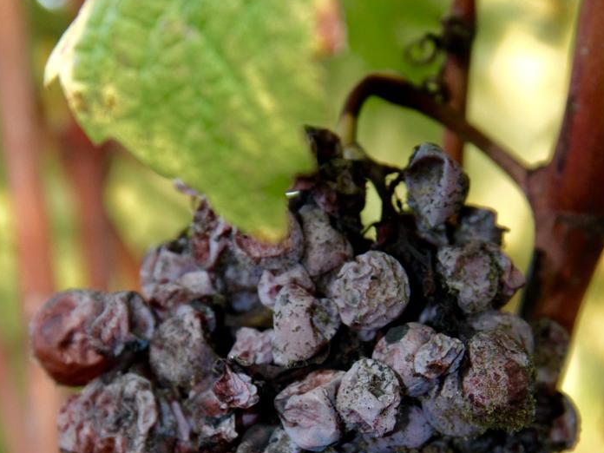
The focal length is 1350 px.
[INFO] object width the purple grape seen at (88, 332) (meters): 0.012
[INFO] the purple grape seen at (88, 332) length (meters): 0.017
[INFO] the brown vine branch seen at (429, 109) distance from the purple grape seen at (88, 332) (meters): 0.059
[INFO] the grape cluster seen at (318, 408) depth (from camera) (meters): 0.165
